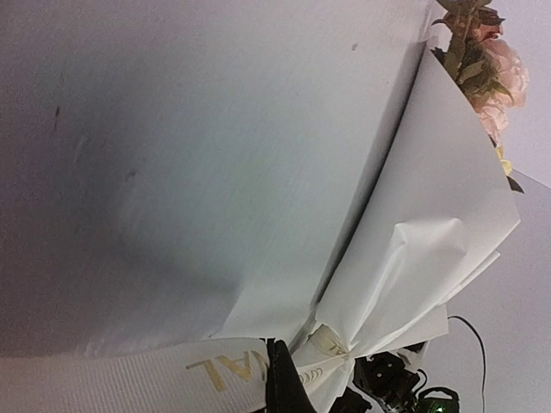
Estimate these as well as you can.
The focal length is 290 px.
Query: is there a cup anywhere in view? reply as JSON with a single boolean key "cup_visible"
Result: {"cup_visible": false}
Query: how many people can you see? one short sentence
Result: There are no people in view.
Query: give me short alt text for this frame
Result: Pink flowers wrapped in white paper
Query: Please report the distance between the lens and the point at (x=223, y=175). In mm, please. A rough figure will do. Answer in JSON.
Result: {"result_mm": 66}
Query: From where this photo was taken, how far away is the point at (x=250, y=249) in mm? A rough figure will do. Answer in JSON.
Result: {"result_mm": 91}
